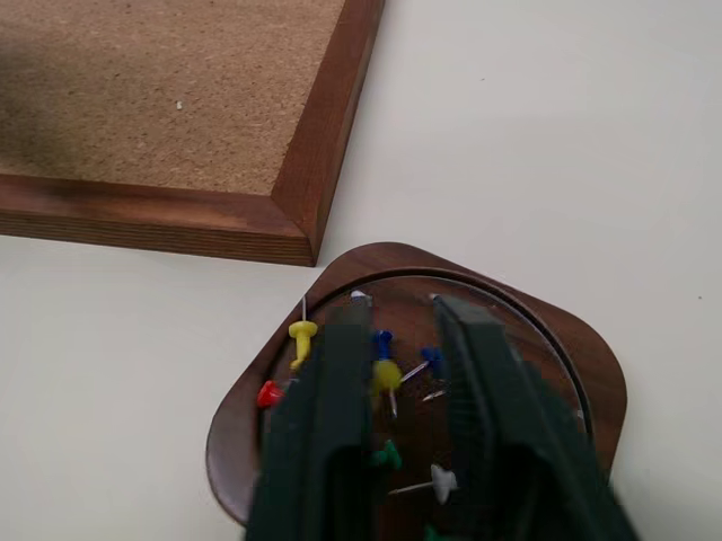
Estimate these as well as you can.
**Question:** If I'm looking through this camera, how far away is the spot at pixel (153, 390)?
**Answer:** Approx. 13.2 cm

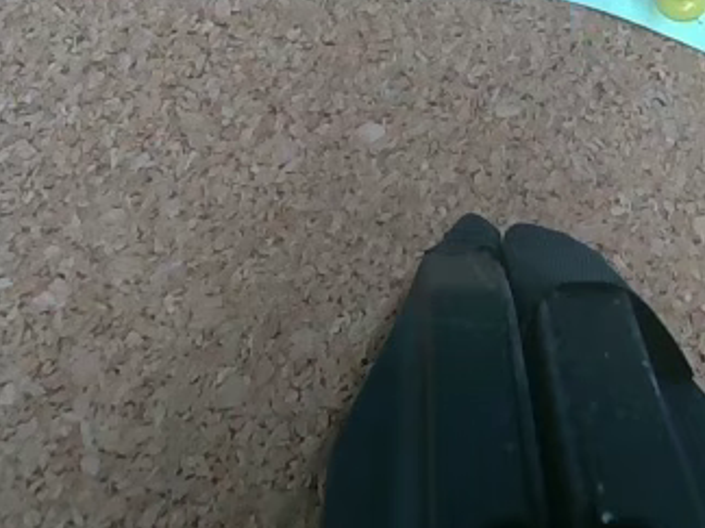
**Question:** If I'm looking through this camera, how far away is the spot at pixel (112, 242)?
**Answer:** Approx. 10.5 cm

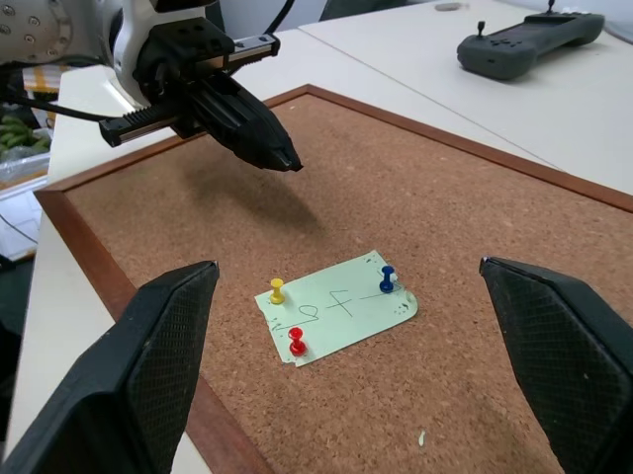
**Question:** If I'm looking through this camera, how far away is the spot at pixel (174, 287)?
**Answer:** Approx. 7.8 cm

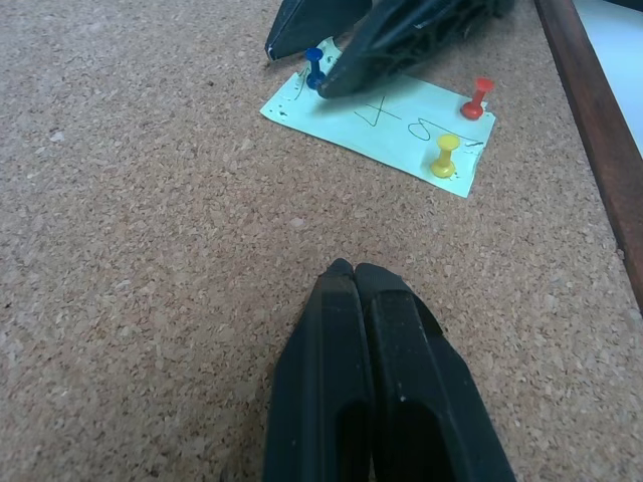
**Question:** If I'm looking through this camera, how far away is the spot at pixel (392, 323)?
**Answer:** Approx. 7.0 cm

